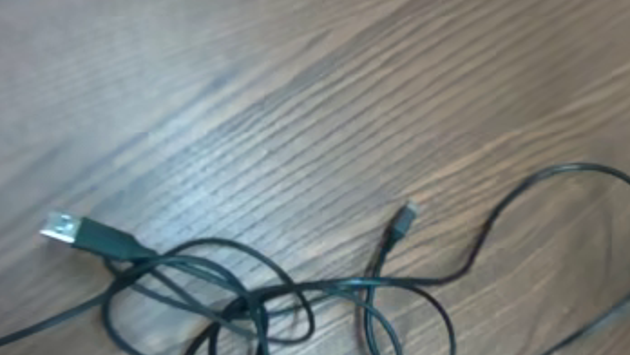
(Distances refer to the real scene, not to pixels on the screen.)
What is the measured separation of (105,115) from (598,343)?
1.272 ft

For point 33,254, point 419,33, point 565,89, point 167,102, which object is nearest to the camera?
point 33,254

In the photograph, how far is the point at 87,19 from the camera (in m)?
0.367

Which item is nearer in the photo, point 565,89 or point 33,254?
point 33,254

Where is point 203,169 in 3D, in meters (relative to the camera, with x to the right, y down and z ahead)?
(-0.067, -0.004, 0.370)

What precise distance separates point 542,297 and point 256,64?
0.267m

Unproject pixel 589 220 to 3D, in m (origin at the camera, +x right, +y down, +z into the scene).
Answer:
(0.219, 0.033, 0.448)

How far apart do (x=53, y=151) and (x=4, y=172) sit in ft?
0.088

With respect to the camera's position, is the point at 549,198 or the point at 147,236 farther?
the point at 549,198

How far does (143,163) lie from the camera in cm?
36.2

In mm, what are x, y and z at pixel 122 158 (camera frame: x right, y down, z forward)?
(-111, -10, 358)

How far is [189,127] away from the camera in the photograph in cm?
37.2

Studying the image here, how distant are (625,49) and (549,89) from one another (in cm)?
9.5

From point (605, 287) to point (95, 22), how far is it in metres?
0.408

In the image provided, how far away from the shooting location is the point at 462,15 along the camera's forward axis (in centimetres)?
44.4

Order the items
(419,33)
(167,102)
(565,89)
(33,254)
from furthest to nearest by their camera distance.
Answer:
(565,89)
(419,33)
(167,102)
(33,254)

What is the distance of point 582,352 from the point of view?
42.7 centimetres

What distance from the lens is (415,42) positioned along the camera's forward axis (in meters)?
0.428

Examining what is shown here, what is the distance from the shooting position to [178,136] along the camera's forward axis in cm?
37.0

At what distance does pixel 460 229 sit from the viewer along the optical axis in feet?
1.358

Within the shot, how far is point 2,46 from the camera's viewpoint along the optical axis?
352mm

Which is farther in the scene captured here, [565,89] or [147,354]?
[565,89]

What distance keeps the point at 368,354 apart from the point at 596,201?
0.228 metres
